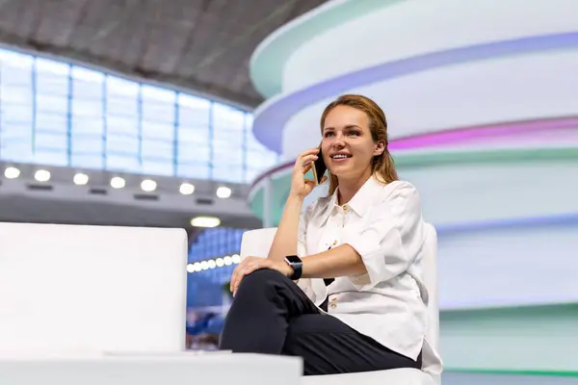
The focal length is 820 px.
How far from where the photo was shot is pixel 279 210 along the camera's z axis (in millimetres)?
8375

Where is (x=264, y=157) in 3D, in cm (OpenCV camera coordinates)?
(-76, -109, 2548)

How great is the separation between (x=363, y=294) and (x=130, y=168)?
20.3 metres

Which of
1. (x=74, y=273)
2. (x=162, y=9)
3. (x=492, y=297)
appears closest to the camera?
(x=74, y=273)

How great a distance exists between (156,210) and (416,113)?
43.2 ft

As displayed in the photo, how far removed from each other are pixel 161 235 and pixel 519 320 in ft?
12.0

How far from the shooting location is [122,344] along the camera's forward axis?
8.79ft

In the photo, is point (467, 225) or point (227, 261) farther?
point (227, 261)

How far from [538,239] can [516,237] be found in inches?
6.0

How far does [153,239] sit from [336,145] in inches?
27.3

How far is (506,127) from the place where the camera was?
18.8 feet

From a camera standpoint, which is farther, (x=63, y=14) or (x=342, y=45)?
(x=63, y=14)

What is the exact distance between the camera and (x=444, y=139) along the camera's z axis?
241 inches

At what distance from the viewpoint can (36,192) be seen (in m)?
17.5

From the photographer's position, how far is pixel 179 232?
2.78 meters

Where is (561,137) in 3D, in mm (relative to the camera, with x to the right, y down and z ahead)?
(1903, -387, 5738)

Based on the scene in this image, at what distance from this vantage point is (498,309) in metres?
5.73

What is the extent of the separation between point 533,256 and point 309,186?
3.21 meters

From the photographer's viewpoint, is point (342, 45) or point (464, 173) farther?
point (342, 45)

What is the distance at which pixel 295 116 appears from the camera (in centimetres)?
759

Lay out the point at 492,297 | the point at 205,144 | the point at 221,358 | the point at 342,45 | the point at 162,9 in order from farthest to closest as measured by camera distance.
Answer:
the point at 205,144 > the point at 162,9 > the point at 342,45 > the point at 492,297 > the point at 221,358

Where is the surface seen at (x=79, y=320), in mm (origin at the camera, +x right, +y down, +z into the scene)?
(-680, 417, 2664)

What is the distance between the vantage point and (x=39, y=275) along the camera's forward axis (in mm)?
2664
